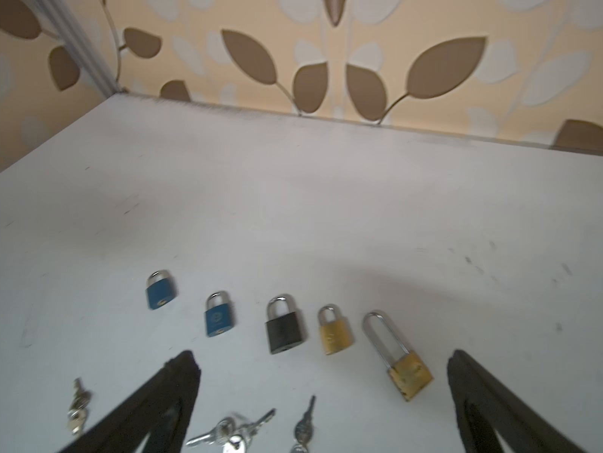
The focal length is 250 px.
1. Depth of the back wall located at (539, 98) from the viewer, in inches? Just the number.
13.2
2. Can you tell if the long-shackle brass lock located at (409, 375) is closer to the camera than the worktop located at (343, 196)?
Yes
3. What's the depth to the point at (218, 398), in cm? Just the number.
23.9
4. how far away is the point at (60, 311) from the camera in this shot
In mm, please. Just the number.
319
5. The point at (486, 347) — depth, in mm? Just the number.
222
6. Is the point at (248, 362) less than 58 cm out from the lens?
Yes
